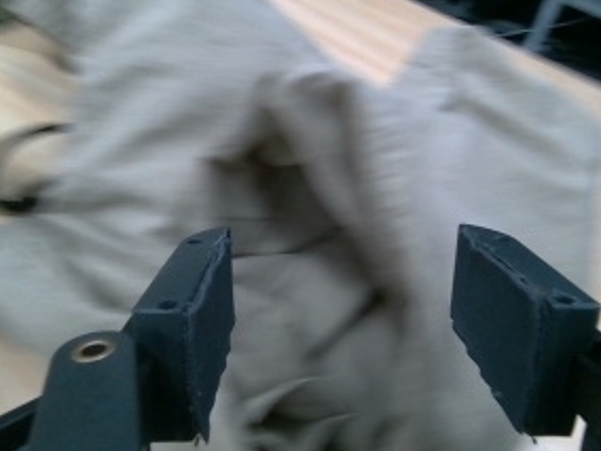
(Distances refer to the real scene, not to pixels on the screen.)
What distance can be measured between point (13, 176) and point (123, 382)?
243mm

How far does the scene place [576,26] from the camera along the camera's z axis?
1.79 metres

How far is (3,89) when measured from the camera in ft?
0.99

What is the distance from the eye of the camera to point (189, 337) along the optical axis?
0.07 m

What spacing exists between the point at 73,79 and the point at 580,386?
13.51 inches

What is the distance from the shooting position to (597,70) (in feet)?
5.94

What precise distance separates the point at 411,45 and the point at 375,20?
0.165 feet

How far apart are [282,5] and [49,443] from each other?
450 millimetres

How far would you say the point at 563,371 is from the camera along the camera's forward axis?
7.1cm

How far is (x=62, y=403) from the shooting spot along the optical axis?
5.6 centimetres

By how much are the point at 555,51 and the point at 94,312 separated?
7.080 ft

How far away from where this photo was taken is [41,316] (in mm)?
187

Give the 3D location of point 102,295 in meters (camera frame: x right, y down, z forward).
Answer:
(-0.085, 0.030, 0.197)

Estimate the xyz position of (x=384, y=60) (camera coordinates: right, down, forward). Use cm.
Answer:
(7.2, -14.3, 39.6)

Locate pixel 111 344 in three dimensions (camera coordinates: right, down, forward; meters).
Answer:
(-0.028, 0.017, 0.067)

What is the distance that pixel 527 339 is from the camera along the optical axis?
73mm

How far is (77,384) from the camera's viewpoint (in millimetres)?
59
